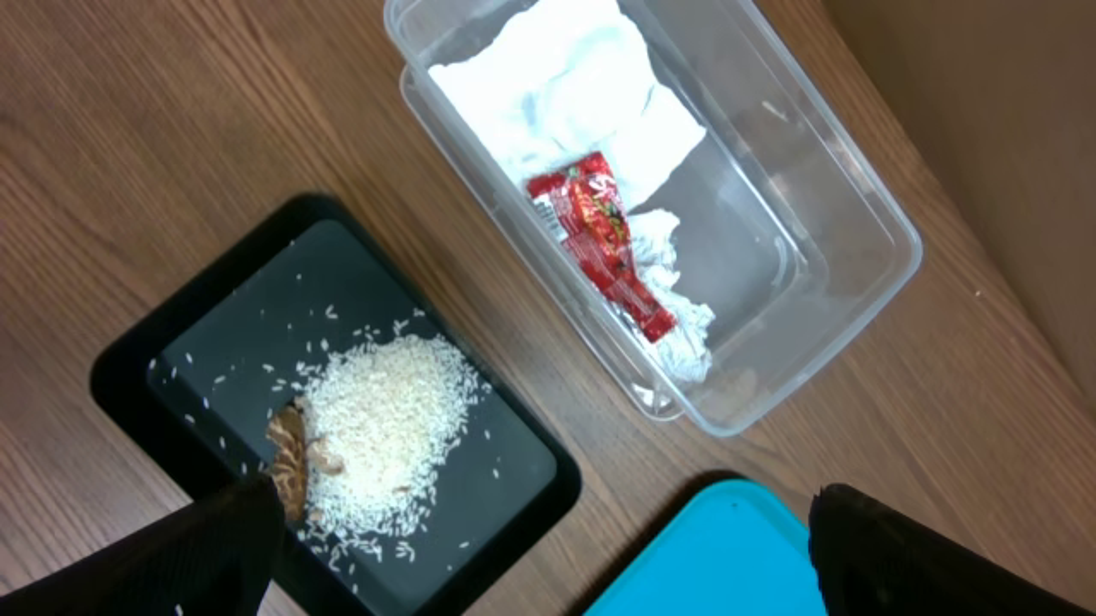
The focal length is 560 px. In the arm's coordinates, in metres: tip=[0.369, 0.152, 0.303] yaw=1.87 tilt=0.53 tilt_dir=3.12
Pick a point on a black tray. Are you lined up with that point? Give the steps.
Black tray: pixel (305, 266)
Spot straight below the gripper: (470, 374)
Error right in the image: about -0.114 m
Error up in the image: about 0.074 m
Image right, in the arm's axes = (cos(yaw), sin(yaw)) = (cos(1.87), sin(1.87)) = (-0.295, 0.956)
Image up, in the arm's axes = (-sin(yaw), cos(yaw)) = (-0.956, -0.295)
Move = error right * image right + error up * image up = -0.114 * (-0.295, 0.956) + 0.074 * (-0.956, -0.295) = (-0.037, -0.131) m
New position = tip + move = (0.369, 0.152) + (-0.037, -0.131) = (0.332, 0.021) m
Distance to move = sqrt((-0.037)^2 + (-0.131)^2) = 0.136 m
Lined up (within 0.02 m)? 0.136 >= 0.02, so no
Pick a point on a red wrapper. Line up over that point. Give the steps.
Red wrapper: pixel (576, 195)
Spot straight below the gripper: (470, 374)
Error right in the image: about 0.066 m
Error up in the image: about 0.123 m
Image right, in the arm's axes = (cos(yaw), sin(yaw)) = (cos(1.87), sin(1.87)) = (-0.295, 0.956)
Image up, in the arm's axes = (-sin(yaw), cos(yaw)) = (-0.956, -0.295)
Move = error right * image right + error up * image up = 0.066 * (-0.295, 0.956) + 0.123 * (-0.956, -0.295) = (-0.137, 0.027) m
New position = tip + move = (0.369, 0.152) + (-0.137, 0.027) = (0.232, 0.179) m
Distance to move = sqrt((-0.137)^2 + 0.027^2) = 0.140 m
Lined up to begin with (within 0.02 m)? 0.140 >= 0.02, so no
